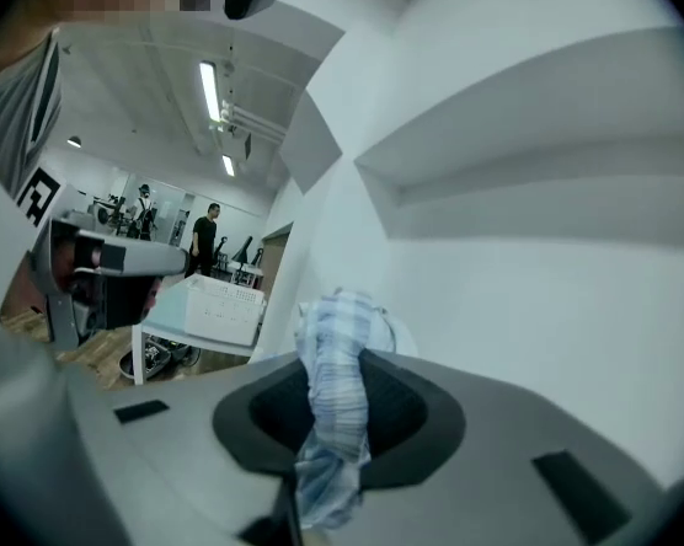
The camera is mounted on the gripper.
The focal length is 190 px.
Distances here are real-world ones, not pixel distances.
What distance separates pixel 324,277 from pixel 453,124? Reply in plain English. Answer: Between pixel 324,277 and pixel 453,124, the distance is 37.6 cm.
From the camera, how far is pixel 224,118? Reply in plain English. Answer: The camera is separated from pixel 224,118 by 182.8 cm.
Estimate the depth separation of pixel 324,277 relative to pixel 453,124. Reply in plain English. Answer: Along the optical axis, pixel 324,277 is offset behind pixel 453,124 by 20.2 cm.
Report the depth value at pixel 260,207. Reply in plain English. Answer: Pixel 260,207 lies at roughly 460.4 cm from the camera.
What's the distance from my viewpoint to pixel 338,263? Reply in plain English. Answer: Pixel 338,263 is at a depth of 42.4 cm.
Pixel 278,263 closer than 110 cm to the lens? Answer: No
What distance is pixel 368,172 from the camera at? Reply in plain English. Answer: From the viewpoint of this photo, pixel 368,172 is 42.4 cm away.
